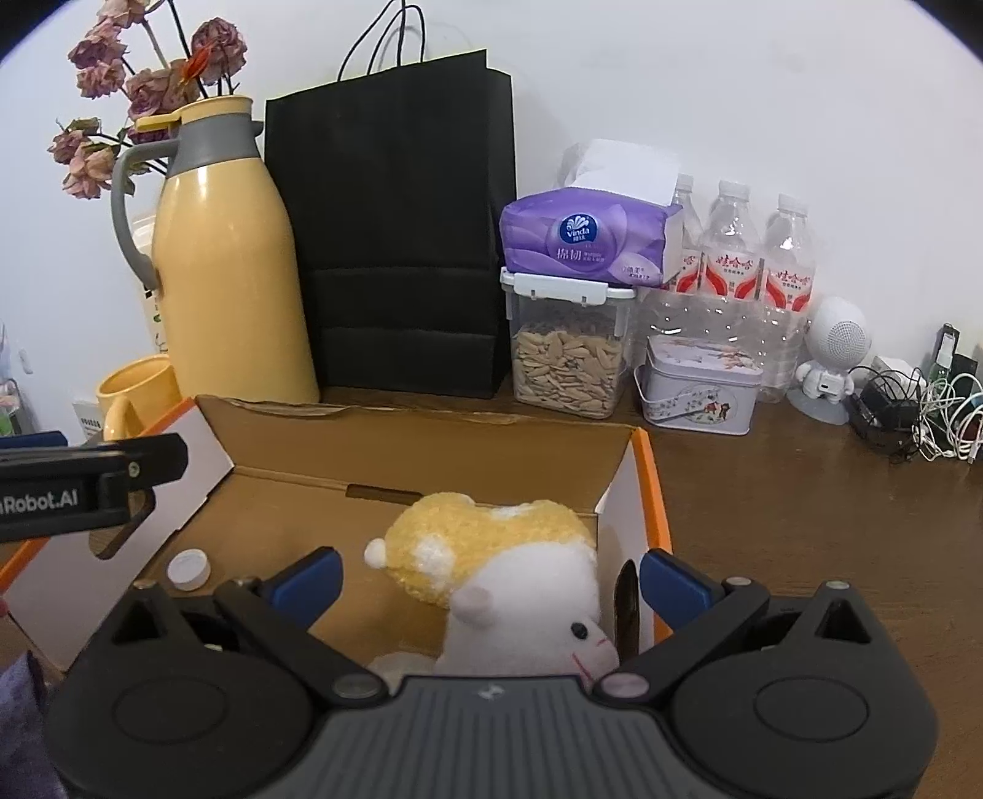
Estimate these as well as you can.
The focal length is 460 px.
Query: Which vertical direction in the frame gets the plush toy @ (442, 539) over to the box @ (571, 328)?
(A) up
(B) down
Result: A
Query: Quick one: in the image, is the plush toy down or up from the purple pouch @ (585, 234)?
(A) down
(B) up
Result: A
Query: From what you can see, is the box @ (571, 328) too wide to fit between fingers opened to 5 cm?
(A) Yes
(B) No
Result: A
